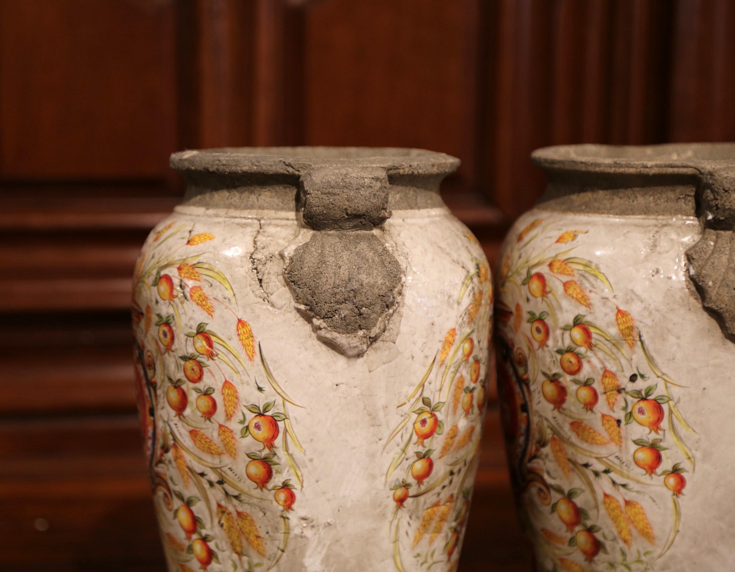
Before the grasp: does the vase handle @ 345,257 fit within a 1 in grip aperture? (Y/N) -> N
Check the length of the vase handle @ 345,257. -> roughly 3.6 in
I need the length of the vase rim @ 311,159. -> roughly 5.8 in
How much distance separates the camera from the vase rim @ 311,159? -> roughly 25.8 in
